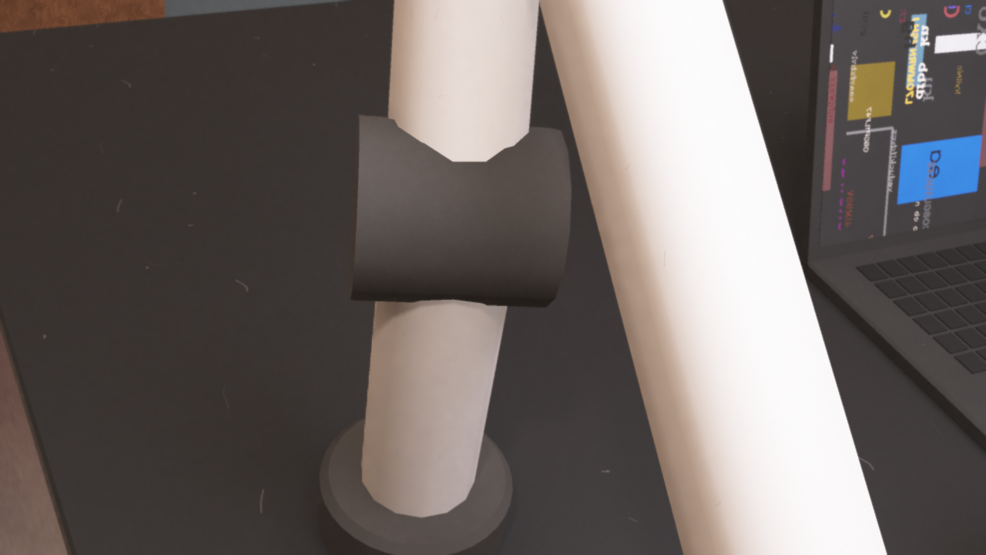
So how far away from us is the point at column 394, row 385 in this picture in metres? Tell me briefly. I'd estimate 0.416 m.
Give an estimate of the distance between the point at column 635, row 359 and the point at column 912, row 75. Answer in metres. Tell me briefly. Around 0.508 m, point to point.
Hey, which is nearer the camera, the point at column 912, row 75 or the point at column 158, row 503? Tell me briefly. The point at column 158, row 503, by the look of it.
